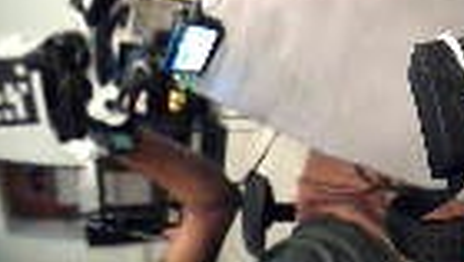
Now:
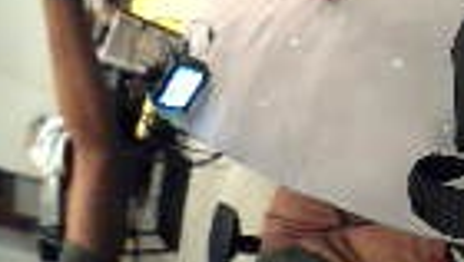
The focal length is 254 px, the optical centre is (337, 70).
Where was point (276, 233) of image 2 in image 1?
[311, 199]
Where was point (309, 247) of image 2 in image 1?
[343, 214]
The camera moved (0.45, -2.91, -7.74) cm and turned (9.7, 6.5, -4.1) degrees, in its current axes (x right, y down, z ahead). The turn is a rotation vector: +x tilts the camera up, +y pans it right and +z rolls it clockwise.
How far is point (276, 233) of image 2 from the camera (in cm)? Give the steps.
In image 1: (311, 199)
Lens distortion: too large to triangulate
Depth ≈ 52.5 cm
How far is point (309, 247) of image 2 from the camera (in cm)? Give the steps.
In image 1: (343, 214)
Lens distortion: too large to triangulate
Depth ≈ 46.1 cm
